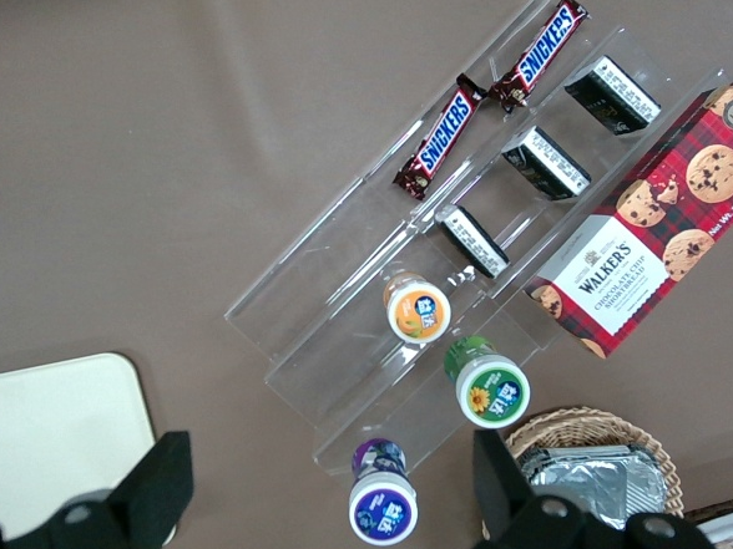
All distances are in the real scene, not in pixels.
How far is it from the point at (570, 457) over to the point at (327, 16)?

21.6 in

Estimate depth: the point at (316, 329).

23.2 in

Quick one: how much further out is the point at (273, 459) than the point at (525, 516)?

20.1 in

